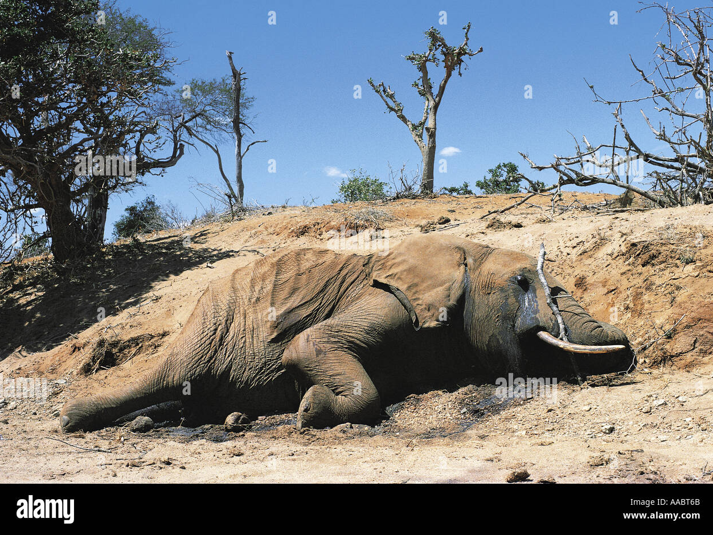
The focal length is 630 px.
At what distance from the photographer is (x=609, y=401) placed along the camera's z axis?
5.38 metres

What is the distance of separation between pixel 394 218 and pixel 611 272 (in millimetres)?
5999

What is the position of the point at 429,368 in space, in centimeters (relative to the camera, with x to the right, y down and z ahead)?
(75, 105, 659)

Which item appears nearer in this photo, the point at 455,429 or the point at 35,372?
the point at 455,429

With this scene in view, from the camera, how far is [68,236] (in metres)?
14.0

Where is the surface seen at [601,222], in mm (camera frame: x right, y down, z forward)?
(3326, -612, 8624)

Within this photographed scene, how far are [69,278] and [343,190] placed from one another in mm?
9225

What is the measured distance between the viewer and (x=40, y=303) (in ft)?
39.8

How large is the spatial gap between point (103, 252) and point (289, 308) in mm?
8893

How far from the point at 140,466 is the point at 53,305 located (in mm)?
8190

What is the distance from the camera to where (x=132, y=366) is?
8751mm

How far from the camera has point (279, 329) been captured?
22.7ft

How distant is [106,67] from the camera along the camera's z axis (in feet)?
43.6

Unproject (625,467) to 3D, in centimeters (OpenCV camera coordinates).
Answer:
(163, 121, 385)

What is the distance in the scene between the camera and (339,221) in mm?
12399

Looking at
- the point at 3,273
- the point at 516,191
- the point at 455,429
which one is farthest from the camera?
the point at 516,191

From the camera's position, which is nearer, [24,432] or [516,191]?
[24,432]

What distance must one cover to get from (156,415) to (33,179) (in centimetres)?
821

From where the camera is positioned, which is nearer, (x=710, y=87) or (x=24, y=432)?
(x=24, y=432)

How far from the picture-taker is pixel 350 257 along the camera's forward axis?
7.33 metres

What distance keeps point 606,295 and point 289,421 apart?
3.71 metres

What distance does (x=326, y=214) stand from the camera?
13236 mm
